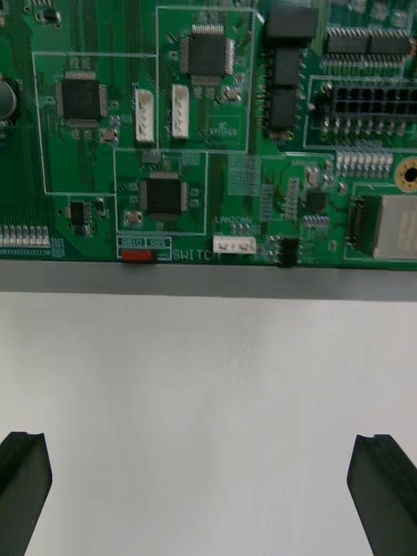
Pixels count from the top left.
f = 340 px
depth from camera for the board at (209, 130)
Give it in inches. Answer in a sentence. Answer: The distance from the camera to the board at (209, 130) is 3.7 inches.
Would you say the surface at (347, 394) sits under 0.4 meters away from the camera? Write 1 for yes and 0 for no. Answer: 1
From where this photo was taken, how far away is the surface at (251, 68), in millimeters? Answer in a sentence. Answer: In this image, the depth of the surface at (251, 68) is roughly 89 millimeters.
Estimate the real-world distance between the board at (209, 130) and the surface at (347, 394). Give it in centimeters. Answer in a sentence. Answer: The distance separating the board at (209, 130) and the surface at (347, 394) is roughly 25.4 centimeters.
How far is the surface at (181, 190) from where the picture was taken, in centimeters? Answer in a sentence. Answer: The distance from the camera to the surface at (181, 190) is 9.8 centimeters.
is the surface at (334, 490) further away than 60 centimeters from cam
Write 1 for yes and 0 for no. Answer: 0
